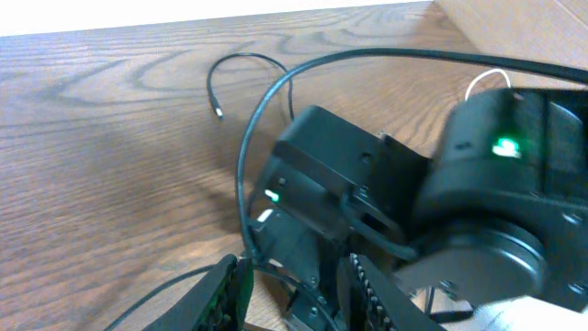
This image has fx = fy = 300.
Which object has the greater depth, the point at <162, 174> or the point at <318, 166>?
point at <162, 174>
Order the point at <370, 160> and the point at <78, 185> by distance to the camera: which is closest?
point at <370, 160>
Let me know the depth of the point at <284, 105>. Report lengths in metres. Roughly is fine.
0.45
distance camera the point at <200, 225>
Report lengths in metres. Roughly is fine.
0.33
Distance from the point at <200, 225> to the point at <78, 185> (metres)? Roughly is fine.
0.13
